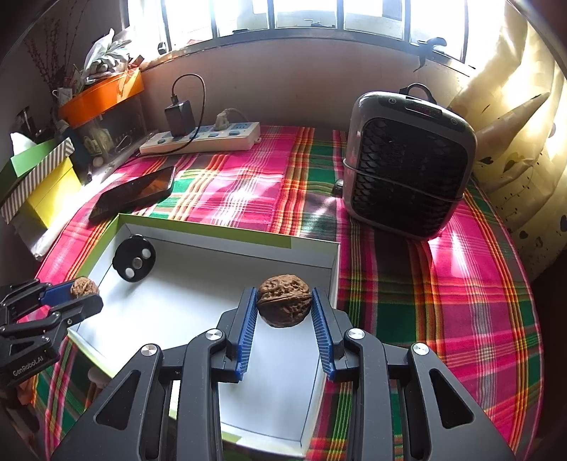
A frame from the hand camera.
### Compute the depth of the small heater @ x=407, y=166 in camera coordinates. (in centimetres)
15.0 centimetres

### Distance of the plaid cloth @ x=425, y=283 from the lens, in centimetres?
16.8 centimetres

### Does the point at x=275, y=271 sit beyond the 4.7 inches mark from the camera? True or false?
true

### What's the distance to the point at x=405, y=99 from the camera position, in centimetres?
12.6 centimetres

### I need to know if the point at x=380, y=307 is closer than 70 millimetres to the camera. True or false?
false

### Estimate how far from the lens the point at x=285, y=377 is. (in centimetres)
12.9 centimetres

